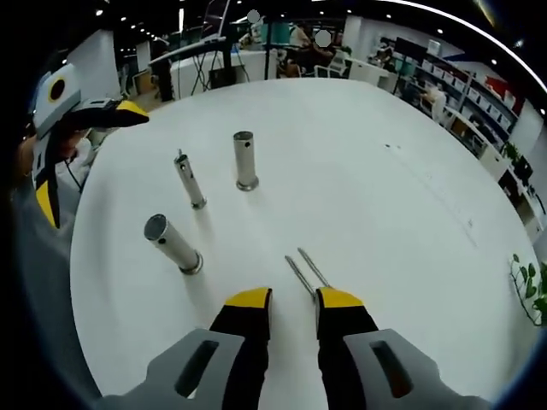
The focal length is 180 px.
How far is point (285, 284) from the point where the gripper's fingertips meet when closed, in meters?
0.02

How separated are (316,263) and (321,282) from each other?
0.059 ft

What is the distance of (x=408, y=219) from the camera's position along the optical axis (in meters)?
0.19

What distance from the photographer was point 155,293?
12.0 centimetres

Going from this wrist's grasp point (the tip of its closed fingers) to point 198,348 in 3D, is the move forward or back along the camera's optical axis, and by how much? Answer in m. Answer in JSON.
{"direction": "back", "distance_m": 0.080}

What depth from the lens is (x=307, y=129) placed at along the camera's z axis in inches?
11.54

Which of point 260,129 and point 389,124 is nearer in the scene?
point 260,129

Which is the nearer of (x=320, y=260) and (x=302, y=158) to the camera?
(x=320, y=260)

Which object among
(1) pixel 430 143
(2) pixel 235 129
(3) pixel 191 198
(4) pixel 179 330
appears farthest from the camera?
(1) pixel 430 143

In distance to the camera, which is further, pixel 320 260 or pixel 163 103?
pixel 163 103

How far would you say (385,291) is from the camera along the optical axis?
137 mm

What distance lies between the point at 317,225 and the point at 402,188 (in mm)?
153

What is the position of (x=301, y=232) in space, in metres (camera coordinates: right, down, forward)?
(0.016, 0.024, 0.171)

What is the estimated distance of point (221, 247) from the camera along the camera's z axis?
15.6cm

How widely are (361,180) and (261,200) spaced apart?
5.29 inches

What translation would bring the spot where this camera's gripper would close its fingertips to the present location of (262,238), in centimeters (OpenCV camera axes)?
(-2.4, -3.3, 4.0)

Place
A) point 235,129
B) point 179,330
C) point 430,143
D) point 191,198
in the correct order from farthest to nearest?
1. point 430,143
2. point 235,129
3. point 191,198
4. point 179,330

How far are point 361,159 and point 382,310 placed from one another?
211 millimetres

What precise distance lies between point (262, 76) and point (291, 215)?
199.2 cm

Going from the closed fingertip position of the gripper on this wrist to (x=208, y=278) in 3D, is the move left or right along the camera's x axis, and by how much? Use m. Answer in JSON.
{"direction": "left", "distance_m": 0.070}

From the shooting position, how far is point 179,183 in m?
0.20

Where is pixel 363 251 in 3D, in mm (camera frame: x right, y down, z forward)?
(77, 43, 162)

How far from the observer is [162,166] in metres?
0.22

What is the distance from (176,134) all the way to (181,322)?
309mm

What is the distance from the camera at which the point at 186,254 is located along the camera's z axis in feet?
0.40

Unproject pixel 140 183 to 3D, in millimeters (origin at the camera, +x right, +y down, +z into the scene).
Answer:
(-209, -36, 198)

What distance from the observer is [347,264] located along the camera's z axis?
0.15m
